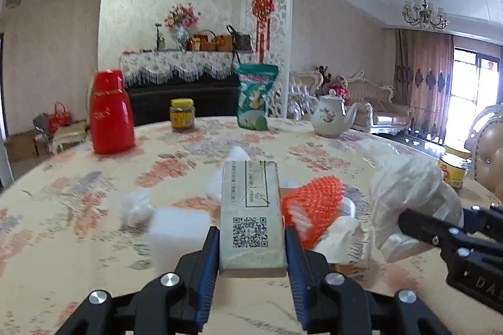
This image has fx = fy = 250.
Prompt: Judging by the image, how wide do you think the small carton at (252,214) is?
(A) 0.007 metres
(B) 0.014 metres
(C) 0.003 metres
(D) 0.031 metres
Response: D

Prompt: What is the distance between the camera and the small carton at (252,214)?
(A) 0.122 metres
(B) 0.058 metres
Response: A

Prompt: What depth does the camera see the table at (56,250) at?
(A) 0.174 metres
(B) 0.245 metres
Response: B

